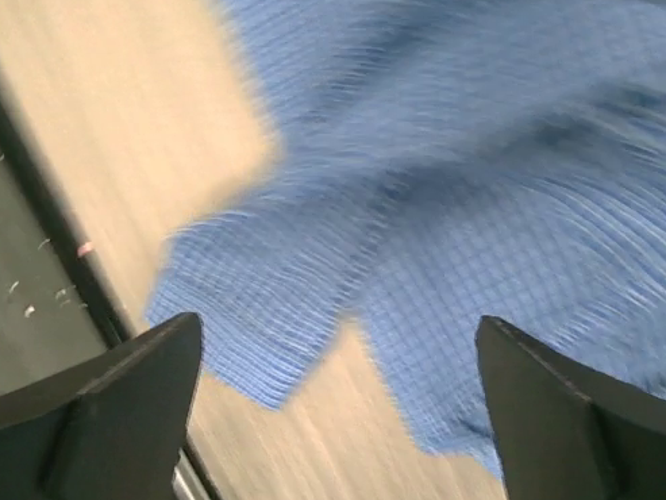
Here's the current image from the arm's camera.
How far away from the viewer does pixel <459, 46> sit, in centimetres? Depth: 24.3 centimetres.
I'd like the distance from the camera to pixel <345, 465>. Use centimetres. The camera is 33.2 centimetres from pixel <345, 465>.
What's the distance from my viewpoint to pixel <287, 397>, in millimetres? The camera is 325 millimetres from pixel <287, 397>.
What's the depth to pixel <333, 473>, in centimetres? 33.5 centimetres from the camera.
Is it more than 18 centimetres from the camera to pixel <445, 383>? Yes
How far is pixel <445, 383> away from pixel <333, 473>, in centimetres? They're about 10.2 centimetres apart.
